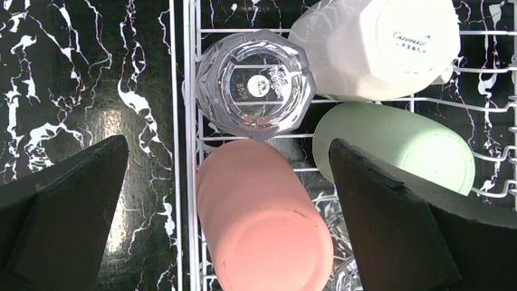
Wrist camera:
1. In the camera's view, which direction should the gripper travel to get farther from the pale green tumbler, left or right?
Left
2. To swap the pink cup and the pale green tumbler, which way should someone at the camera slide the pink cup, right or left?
Right
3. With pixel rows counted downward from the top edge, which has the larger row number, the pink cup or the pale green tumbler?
The pink cup
